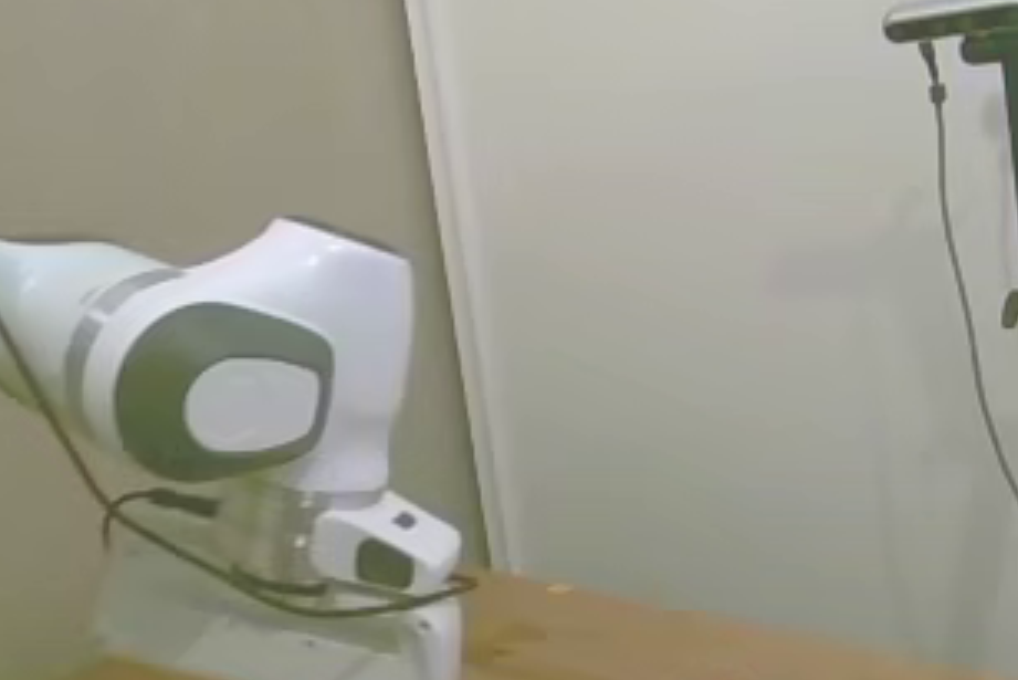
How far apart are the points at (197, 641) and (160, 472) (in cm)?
15.1
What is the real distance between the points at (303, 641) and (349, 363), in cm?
15.9
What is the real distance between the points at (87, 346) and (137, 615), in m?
0.186
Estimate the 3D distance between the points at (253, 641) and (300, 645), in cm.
2.6
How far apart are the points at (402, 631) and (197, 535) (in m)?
0.125
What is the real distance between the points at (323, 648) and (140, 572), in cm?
10.8
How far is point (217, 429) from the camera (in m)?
0.592
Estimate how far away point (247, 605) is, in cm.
70.3
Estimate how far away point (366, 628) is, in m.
0.695
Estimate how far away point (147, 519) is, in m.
0.717
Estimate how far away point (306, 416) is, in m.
0.623
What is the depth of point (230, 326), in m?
0.589
